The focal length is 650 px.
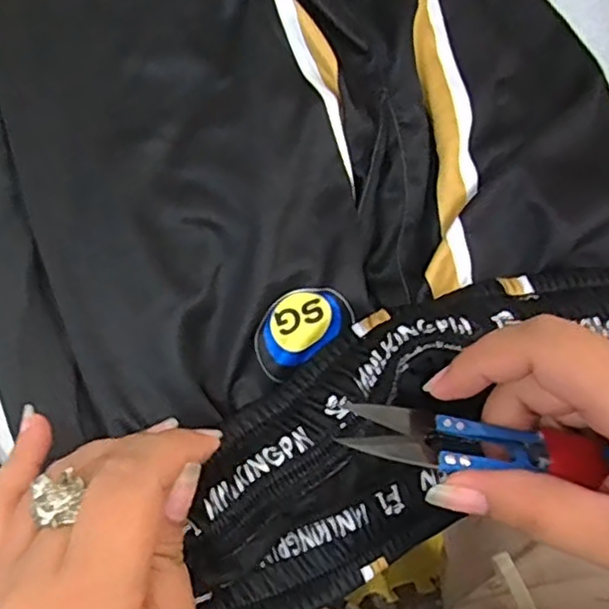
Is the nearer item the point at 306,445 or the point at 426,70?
the point at 306,445

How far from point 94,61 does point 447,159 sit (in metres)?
0.175

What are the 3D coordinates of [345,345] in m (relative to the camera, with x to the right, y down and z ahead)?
(0.017, 0.018, 0.277)

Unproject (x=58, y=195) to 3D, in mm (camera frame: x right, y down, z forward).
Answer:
(-112, -49, 294)

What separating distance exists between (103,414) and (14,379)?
4.5 cm

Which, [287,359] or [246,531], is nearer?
[246,531]

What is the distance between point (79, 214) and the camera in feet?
0.954

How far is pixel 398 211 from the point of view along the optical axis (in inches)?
11.81

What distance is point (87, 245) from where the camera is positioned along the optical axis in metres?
0.286

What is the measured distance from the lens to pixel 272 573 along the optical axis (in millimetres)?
268

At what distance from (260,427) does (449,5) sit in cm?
23.0

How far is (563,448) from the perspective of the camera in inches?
8.87

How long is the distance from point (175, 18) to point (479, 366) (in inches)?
8.76

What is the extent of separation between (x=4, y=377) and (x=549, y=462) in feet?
0.742

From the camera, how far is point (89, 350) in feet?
0.908

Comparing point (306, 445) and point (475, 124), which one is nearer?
point (306, 445)

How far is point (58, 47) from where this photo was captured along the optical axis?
1.040 feet

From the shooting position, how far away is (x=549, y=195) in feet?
0.962

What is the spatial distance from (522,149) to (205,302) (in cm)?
16.6

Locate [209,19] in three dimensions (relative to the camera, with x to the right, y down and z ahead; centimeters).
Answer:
(-4.5, -13.4, 31.1)

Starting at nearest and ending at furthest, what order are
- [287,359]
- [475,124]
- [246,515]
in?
[246,515]
[287,359]
[475,124]

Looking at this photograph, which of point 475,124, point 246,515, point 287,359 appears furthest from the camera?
point 475,124

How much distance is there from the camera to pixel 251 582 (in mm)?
266
